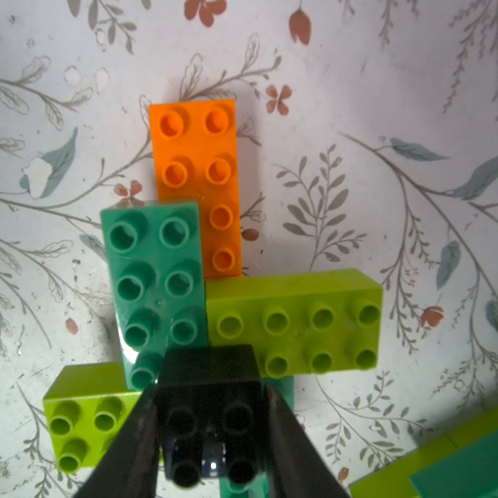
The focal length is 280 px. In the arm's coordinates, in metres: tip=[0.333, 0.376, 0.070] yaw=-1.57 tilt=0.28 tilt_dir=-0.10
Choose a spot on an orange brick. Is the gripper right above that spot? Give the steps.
Orange brick: at (194, 133)
Where the gripper would land: (214, 402)
Offset right in the image ~ -0.007 m
Offset up in the image ~ 0.085 m
Image right, in the arm's axes = (cos(yaw), sin(yaw)) = (cos(-1.57), sin(-1.57)) = (0.001, -1.000)
Image up, in the arm's axes = (-sin(yaw), cos(yaw)) = (1.000, 0.001)
Move = offset right * image right + offset up * image up = -0.007 * (0.001, -1.000) + 0.085 * (1.000, 0.001) = (0.085, 0.007) m
Target = tip + move = (0.333, 0.376) + (0.085, 0.007) = (0.418, 0.383) m
Length of the move = sqrt(0.085**2 + 0.007**2) = 0.085 m
Lined up (within 0.02 m)? 0.085 >= 0.02, so no
